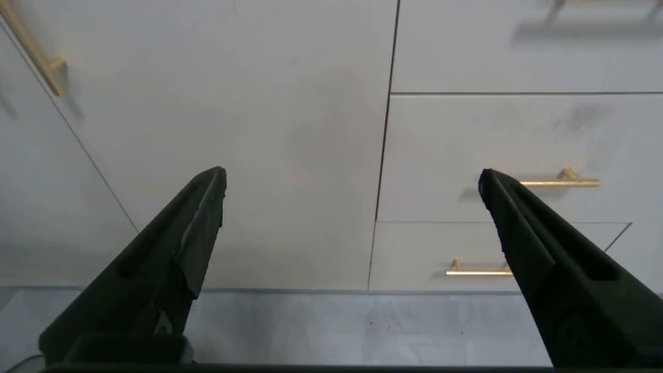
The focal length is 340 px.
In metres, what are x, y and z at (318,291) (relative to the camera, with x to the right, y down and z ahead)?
(-0.024, 0.236, 0.741)

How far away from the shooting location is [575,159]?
1.376 feet

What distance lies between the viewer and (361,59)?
33.0cm

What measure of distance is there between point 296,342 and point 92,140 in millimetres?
527

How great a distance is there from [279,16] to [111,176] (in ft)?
1.058

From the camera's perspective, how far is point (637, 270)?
1.982 ft

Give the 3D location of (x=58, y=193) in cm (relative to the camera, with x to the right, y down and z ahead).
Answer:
(-38.3, 1.3, 47.3)

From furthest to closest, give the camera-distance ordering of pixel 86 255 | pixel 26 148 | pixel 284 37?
pixel 86 255 → pixel 26 148 → pixel 284 37

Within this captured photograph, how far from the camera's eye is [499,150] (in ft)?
1.346

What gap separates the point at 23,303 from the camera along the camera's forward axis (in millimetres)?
762

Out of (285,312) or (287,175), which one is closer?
(287,175)

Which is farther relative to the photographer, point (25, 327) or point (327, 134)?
point (25, 327)

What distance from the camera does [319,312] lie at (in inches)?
28.40

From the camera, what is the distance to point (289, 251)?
22.77 inches

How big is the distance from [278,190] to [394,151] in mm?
165

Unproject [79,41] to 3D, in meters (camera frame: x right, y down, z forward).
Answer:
(-0.239, -0.136, 0.320)

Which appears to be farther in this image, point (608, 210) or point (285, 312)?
point (285, 312)

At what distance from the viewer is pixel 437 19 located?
30.2 centimetres

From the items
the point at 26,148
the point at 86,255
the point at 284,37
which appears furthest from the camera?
the point at 86,255

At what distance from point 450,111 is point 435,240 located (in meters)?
0.248

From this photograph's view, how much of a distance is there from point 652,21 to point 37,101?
61.5cm

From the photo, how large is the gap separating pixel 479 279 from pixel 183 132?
0.564 meters

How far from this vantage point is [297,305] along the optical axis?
2.399 ft
